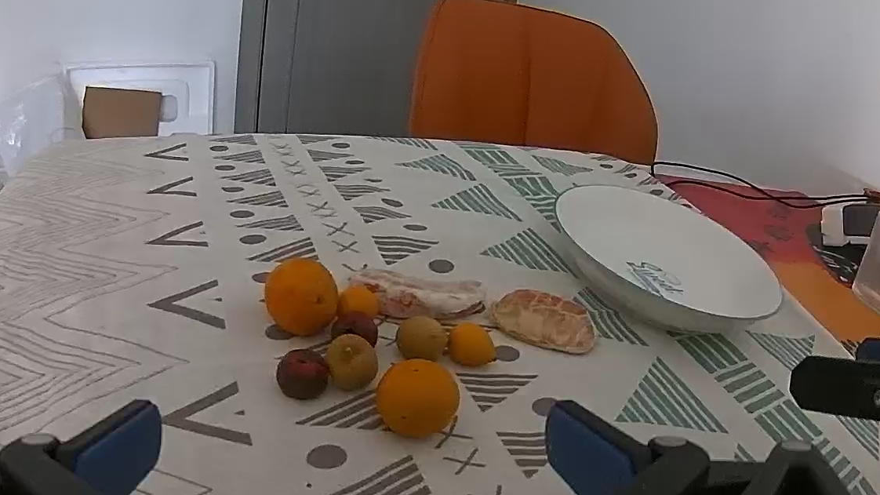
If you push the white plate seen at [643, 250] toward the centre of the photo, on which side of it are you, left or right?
right

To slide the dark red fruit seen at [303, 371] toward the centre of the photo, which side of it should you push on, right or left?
left

